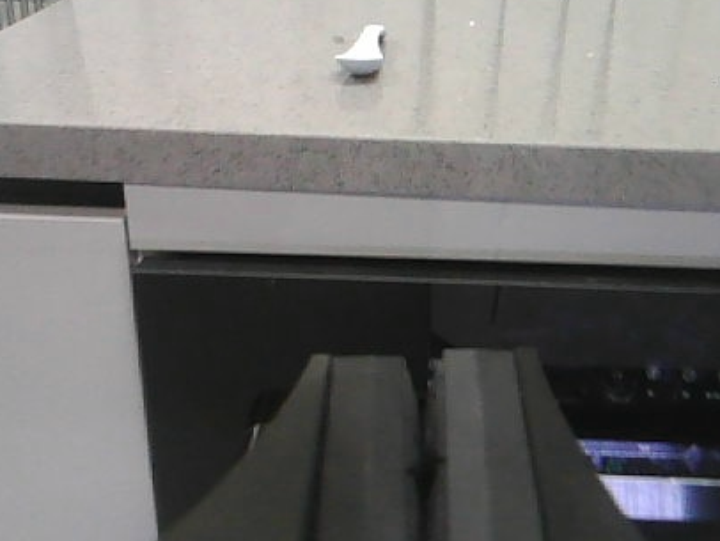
**Question:** What's the distance to the spot at (582, 387) from the camera position?
**Answer:** About 62.3 centimeters from the camera.

**Question:** Quick sanity check: the spot at (463, 238) more than 90 centimeters out from the camera?
**Answer:** no

**Question:** Depth estimate for the spot at (399, 192), please.
**Answer:** Estimated at 56.9 centimeters.

**Question:** What distance separates the spot at (350, 215) from the camera?
**Answer:** About 58.3 centimeters.

**Question:** Say whether the spot at (422, 508) is located less than 20 centimeters from the camera that shot this.
**Answer:** yes

**Question:** Say whether the spot at (101, 364) is located less than 100 centimeters from the camera that shot this.
**Answer:** yes

